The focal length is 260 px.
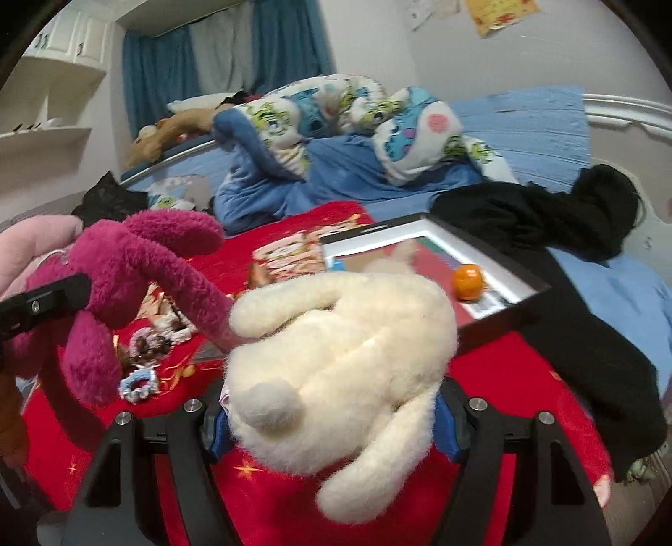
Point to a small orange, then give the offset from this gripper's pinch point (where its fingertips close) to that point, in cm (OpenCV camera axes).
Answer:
(468, 279), offset (14.1, -4.2, 11.9)

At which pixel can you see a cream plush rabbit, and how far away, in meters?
(336, 357), 0.071 meters

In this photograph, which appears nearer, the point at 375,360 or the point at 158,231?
the point at 375,360

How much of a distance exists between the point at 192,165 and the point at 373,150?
3.399 ft

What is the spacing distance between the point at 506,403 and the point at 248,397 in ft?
0.633

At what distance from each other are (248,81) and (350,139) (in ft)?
4.282

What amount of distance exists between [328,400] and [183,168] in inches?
63.53

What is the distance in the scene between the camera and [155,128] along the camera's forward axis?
1.158m

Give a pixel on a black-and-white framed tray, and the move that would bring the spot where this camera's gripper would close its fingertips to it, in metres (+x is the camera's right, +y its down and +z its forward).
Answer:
(420, 235), offset (0.155, -0.125, 0.317)

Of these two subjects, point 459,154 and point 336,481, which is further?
point 459,154

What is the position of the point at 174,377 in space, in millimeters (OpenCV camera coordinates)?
(-200, 116, 263)

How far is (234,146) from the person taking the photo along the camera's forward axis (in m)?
0.893

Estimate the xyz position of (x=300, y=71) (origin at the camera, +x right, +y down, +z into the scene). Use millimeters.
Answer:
(-263, -1665, 1493)

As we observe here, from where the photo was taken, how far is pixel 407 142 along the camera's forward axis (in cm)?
78.6

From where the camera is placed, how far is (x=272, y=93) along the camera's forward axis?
2.946ft

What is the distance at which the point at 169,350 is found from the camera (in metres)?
0.310

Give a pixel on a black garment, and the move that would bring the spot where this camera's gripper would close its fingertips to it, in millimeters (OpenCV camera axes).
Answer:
(546, 223), offset (366, -143, 197)

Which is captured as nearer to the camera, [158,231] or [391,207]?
[158,231]

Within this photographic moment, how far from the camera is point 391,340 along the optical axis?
0.074 meters

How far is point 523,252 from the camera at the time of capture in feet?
1.090

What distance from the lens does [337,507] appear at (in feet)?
0.197
